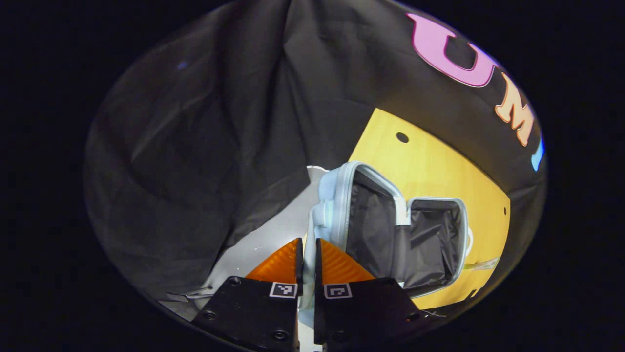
Query: How far from the camera would you say pixel (308, 129) is?
Result: 32.0 inches
Query: Let me know the depth of pixel (394, 211).
Result: 11.4 inches
Query: So how far away from us is pixel (229, 224) in this picture?
Result: 25.8 inches
Query: Work out which of pixel (333, 120) and pixel (338, 155) is closer to the camera.
Result: pixel (333, 120)
Query: From where the camera sits, does pixel (439, 159) lie nearer than pixel (206, 255)? Reply YES or NO.
Result: YES
